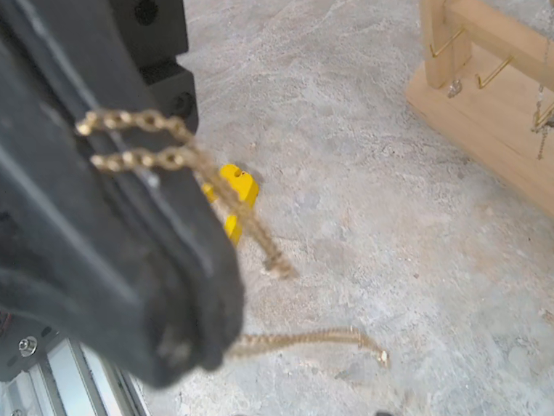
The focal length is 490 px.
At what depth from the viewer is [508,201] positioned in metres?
0.358

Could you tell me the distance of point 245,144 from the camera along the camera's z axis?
46.6 centimetres

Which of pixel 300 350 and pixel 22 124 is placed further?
pixel 300 350

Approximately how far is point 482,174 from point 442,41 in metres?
0.102

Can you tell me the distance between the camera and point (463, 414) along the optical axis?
32.2 cm

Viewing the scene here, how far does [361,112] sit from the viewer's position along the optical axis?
43.1cm

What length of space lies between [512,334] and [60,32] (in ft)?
1.106

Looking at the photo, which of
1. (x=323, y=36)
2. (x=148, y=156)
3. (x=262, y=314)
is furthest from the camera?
(x=323, y=36)

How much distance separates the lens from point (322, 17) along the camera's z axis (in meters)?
0.492

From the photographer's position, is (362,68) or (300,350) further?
(362,68)

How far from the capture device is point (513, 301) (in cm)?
33.3

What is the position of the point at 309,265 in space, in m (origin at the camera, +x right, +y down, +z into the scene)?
(0.027, 0.042, 0.396)

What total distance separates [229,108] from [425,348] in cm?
28.1

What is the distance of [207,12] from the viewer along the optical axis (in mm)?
560

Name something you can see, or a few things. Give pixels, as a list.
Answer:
- necklace (173, 158)

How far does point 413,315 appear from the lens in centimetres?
35.4

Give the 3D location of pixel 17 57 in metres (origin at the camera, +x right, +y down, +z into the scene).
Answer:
(-0.033, -0.018, 0.064)

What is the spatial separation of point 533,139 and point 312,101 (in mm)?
195
